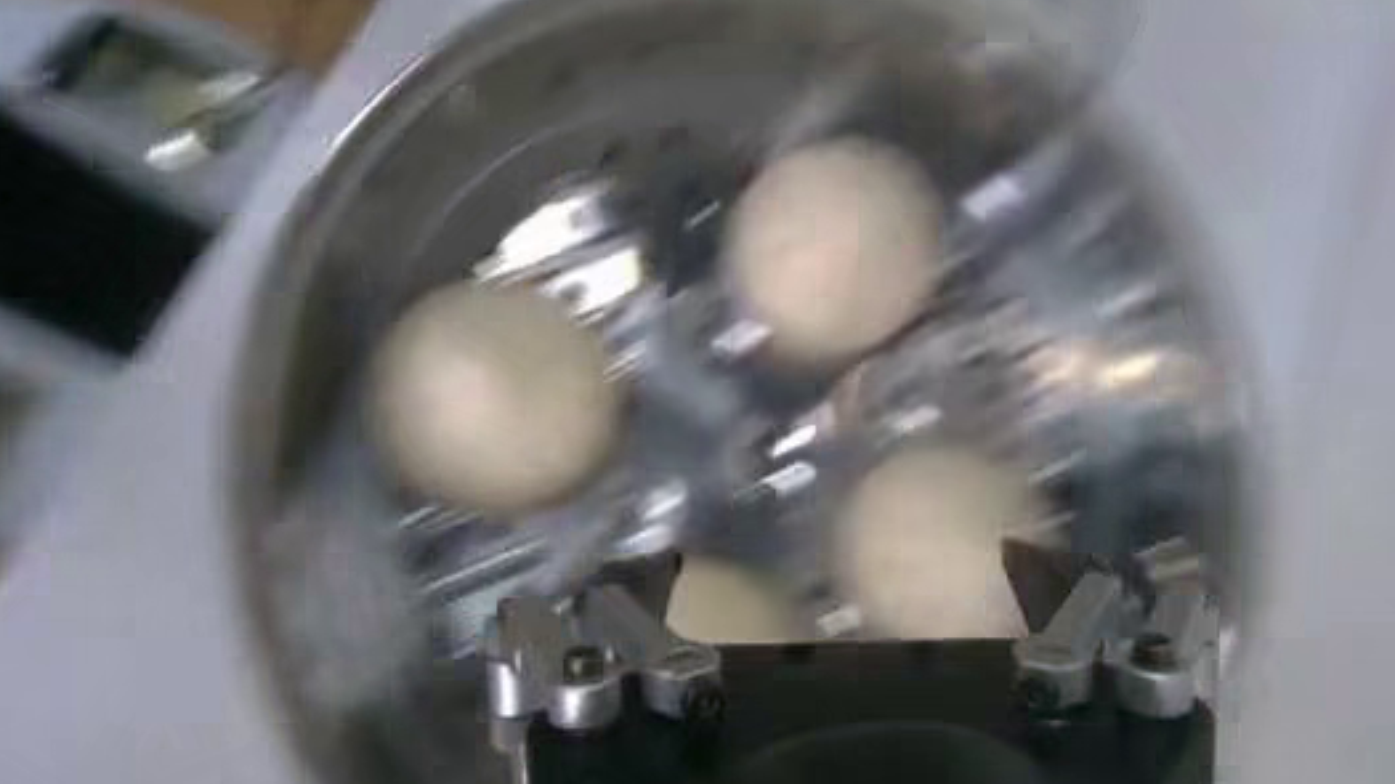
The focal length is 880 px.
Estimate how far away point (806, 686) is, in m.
0.162
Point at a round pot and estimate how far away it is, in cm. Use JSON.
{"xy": [341, 325], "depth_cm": 26.3}
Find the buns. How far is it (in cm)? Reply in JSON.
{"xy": [835, 248], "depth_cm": 28.9}
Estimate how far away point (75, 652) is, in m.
0.377
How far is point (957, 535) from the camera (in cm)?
29.1
